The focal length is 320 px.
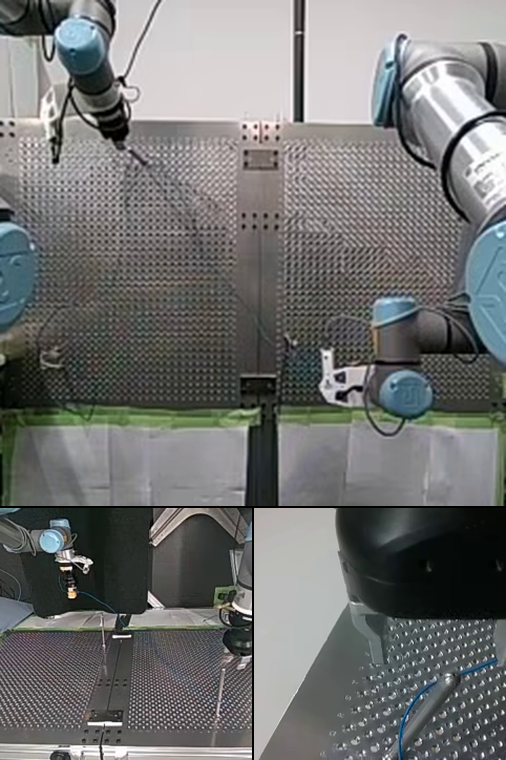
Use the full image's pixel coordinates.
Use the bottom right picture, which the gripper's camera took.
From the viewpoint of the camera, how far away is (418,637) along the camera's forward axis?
1.331ft

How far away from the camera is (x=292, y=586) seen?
1.370 ft

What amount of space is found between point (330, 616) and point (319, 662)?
69 millimetres

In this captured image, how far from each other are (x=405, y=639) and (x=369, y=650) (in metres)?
0.051

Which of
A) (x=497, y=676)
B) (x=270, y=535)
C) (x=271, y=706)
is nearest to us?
(x=271, y=706)

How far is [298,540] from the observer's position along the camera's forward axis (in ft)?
1.547

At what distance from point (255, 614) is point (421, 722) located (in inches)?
9.42

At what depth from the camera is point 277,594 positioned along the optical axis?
405 millimetres

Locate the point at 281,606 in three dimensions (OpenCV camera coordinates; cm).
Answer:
(-11.4, -3.2, 39.5)

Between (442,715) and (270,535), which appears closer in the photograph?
(442,715)

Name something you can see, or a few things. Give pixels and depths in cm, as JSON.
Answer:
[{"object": "upright post", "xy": [440, 690], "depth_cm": 19.6}]

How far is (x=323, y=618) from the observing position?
0.398m

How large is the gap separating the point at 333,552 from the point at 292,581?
8.2 cm

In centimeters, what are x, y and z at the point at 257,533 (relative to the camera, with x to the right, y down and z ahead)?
(-16.4, -13.5, 46.2)

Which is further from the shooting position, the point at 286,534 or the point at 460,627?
the point at 286,534

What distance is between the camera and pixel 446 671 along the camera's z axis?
38.3 cm

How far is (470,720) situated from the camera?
1.144 ft

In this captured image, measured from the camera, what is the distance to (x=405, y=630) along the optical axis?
1.341ft
